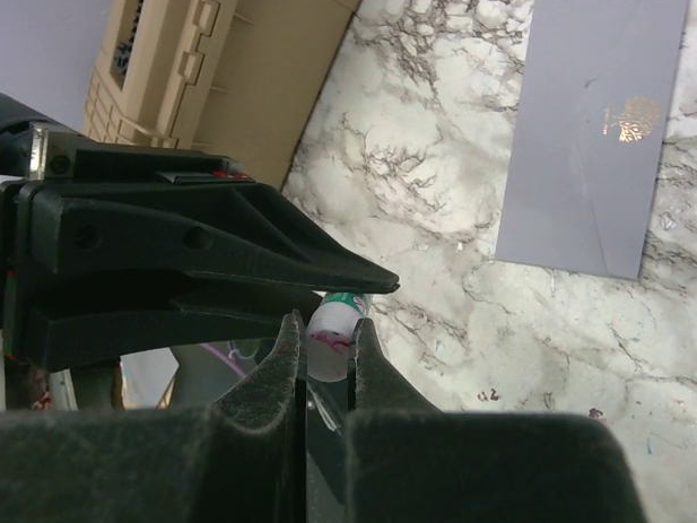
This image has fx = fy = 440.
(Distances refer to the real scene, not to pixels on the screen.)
dist the point at (165, 140) to the point at (60, 155)?
Around 36.9 cm.
the depth at the point at (355, 291)?
Around 17.4 cm.
Could you estimate how far the point at (661, 478) is from the camera?
Around 27.6 cm.
